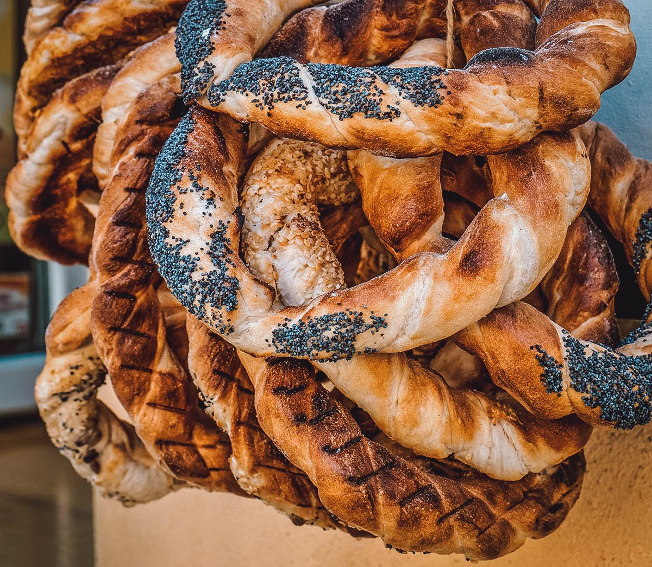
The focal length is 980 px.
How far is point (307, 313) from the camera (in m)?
0.300
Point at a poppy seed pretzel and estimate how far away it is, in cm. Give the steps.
Position in the image: (391, 295)
Endpoints: (156, 262), (560, 246)
Size in pixels = sqrt((560 - 156)**2 + (262 - 246)**2) = 404 px
Physical size ~ 12.5 cm
Depth = focal length * physical size / size in pixels = 980 * 12.5 / 404 = 30.3 cm
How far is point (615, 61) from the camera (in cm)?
30.5
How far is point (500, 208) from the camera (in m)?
0.301
